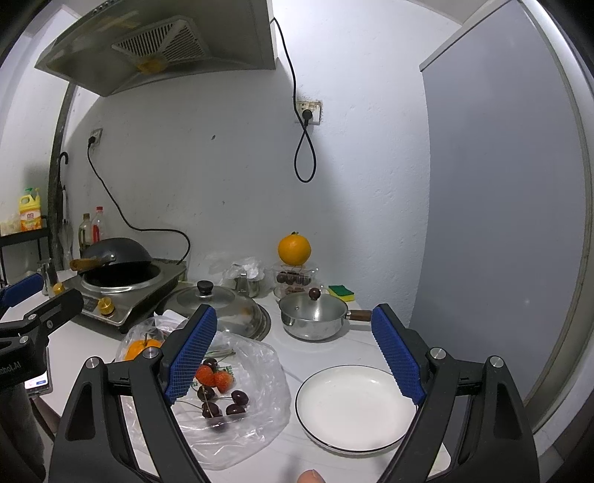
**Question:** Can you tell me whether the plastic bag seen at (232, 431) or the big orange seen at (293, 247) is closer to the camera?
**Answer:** the plastic bag

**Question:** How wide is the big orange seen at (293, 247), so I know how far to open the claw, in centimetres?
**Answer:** around 9.2cm

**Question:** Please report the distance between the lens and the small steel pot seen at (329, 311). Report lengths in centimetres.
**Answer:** around 54.9cm

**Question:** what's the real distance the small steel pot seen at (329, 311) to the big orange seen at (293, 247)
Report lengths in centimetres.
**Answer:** around 19.8cm

